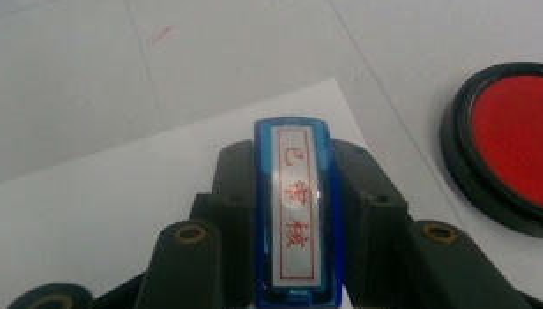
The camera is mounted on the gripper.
closer one? the spot at pixel (x=390, y=219) / the spot at pixel (x=50, y=180)
Reply in plain English.
Of the spot at pixel (x=50, y=180) and the spot at pixel (x=390, y=219), the one nearer the lens is the spot at pixel (x=390, y=219).

Report the depth value at the spot at pixel (x=439, y=228). Reply in plain English.
The spot at pixel (x=439, y=228) has a depth from the camera of 3 inches.

From where the camera stands, is the spot at pixel (x=512, y=186) or the spot at pixel (x=270, y=53) closer? Reply in plain English.
Comparing the spot at pixel (x=512, y=186) with the spot at pixel (x=270, y=53), the nearer to the camera is the spot at pixel (x=512, y=186).

please estimate depth for the spot at pixel (x=32, y=223)
Reply in plain English.
The depth of the spot at pixel (x=32, y=223) is 5 inches.

What depth would a depth sensor at the camera report for the spot at pixel (x=126, y=135)? Reply in plain English.
Measured from the camera, the spot at pixel (x=126, y=135) is 6 inches away.

What's the straight distance from the spot at pixel (x=50, y=180) over to the spot at pixel (x=512, y=186)? Reply in plain English.
Measured point to point, the spot at pixel (x=50, y=180) and the spot at pixel (x=512, y=186) are 7 inches apart.

Straight-line distance, the spot at pixel (x=270, y=53) to the spot at pixel (x=126, y=135)? Reply in plain English.
A string stretched from the spot at pixel (x=270, y=53) to the spot at pixel (x=126, y=135) would measure 3 inches.

